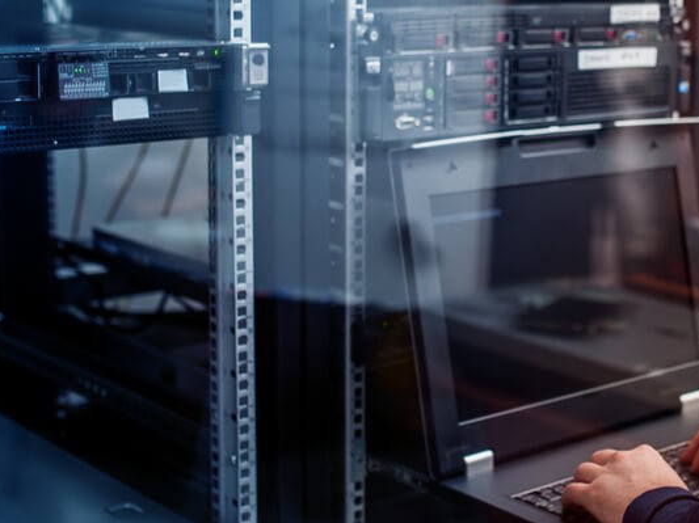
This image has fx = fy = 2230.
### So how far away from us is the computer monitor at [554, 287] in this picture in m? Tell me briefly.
2.47 meters.

